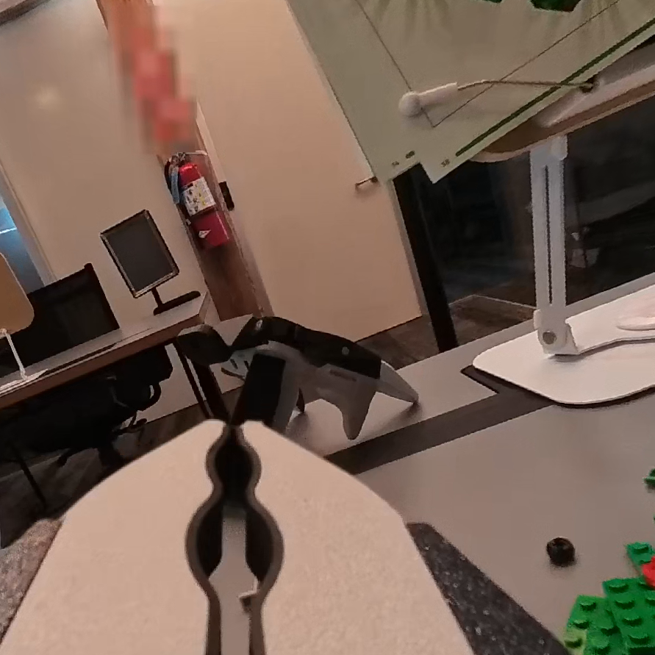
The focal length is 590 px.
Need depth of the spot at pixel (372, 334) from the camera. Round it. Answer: 4.08 metres
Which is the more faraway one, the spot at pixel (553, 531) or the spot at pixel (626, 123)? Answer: The spot at pixel (626, 123)
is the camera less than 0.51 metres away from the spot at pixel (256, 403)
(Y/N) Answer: Y
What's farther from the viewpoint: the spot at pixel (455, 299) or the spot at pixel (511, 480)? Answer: The spot at pixel (455, 299)
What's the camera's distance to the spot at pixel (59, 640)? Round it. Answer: 0.06 metres
